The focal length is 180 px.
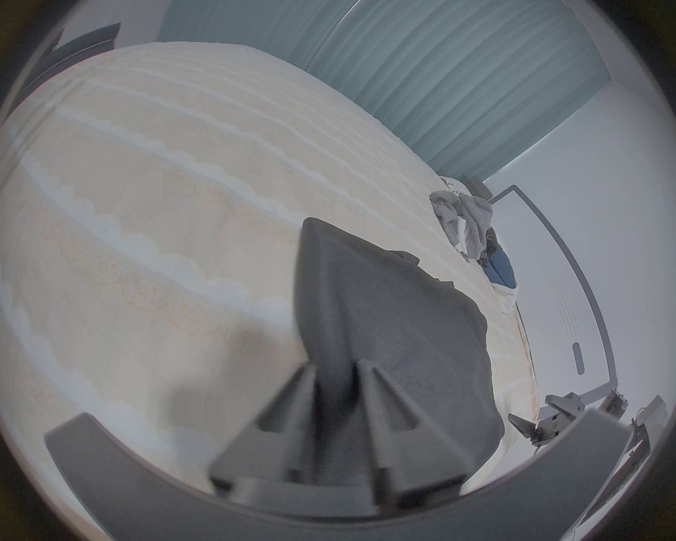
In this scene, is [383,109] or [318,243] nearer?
[318,243]

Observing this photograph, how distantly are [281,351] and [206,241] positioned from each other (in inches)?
3.04

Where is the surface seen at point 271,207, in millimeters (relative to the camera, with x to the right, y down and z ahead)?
(-50, -49, 132)

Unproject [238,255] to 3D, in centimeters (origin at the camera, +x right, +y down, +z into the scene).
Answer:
(-5.9, -0.9, 10.2)

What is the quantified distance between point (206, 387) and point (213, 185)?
12.9 centimetres

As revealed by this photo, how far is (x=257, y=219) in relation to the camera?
12.0cm

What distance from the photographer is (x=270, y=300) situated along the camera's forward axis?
101 mm

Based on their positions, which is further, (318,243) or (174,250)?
(318,243)

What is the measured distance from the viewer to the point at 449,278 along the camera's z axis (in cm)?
28.1

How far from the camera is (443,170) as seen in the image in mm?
1368

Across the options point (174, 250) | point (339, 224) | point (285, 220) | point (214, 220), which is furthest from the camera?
point (339, 224)

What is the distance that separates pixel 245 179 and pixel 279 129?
0.407 ft

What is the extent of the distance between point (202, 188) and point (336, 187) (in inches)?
5.42

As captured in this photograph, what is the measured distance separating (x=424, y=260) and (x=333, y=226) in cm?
16.5

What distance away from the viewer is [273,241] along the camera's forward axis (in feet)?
0.394

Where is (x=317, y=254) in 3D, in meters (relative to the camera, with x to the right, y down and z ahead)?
(-0.013, -0.011, 0.121)

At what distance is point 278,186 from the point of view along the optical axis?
147 millimetres

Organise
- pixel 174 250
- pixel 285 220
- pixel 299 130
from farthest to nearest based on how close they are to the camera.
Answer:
pixel 299 130, pixel 285 220, pixel 174 250

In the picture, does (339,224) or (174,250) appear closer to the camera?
(174,250)

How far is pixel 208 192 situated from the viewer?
10.6 centimetres

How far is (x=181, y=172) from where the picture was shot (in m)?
0.098

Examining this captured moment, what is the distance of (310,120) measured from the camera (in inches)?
10.25

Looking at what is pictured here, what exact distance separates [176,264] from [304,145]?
0.206 m
